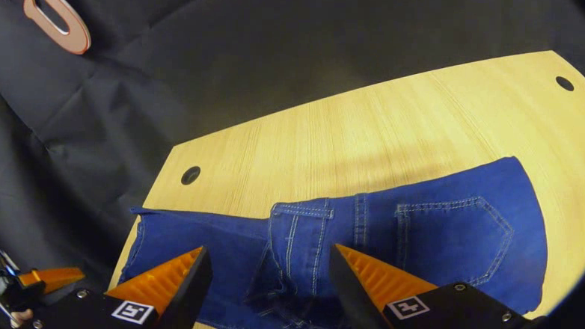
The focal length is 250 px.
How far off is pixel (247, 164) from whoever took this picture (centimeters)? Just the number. 43.1
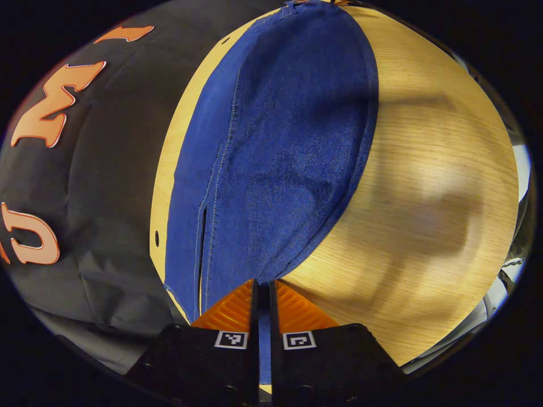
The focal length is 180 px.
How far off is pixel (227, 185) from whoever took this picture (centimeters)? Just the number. 21.8
